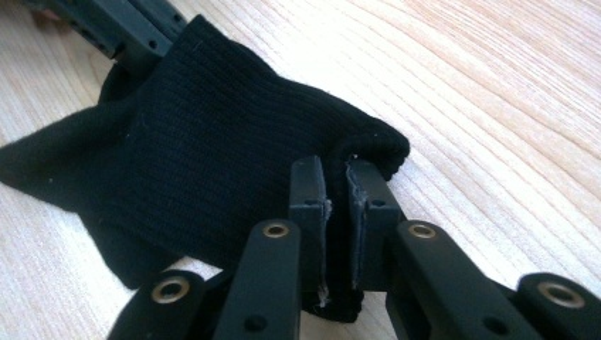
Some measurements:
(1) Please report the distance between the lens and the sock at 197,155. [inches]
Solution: 3.7 inches
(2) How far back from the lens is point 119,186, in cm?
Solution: 9.2 centimetres
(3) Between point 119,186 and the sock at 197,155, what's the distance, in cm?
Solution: 2.5 centimetres
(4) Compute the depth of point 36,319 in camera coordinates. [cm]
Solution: 9.9 centimetres
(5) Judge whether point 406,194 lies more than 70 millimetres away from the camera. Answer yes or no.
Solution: yes
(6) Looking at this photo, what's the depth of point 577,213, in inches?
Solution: 4.5 inches
